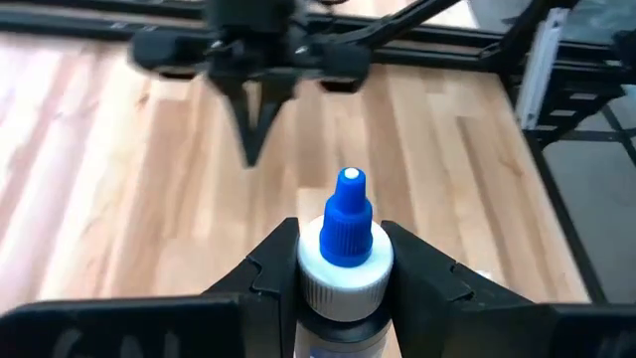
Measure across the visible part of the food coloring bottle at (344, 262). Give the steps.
Real span ≈ 2.5 cm
Endpoints: (298, 261), (391, 264)
Span in pixels = √((391 − 298)² + (264 − 261)²) = 93 px
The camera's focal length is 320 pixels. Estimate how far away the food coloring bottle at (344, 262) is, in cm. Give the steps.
Distance from the camera = focal length × real span ÷ span in pixels = 320 × 2.5 ÷ 93 = 8.6 cm
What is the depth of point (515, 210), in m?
0.38
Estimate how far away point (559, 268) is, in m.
0.36
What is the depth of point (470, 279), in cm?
6.5
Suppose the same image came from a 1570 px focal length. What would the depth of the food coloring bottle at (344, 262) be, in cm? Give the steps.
Distance from the camera = focal length × real span ÷ span in pixels = 1570 × 2.5 ÷ 93 = 42.2 cm
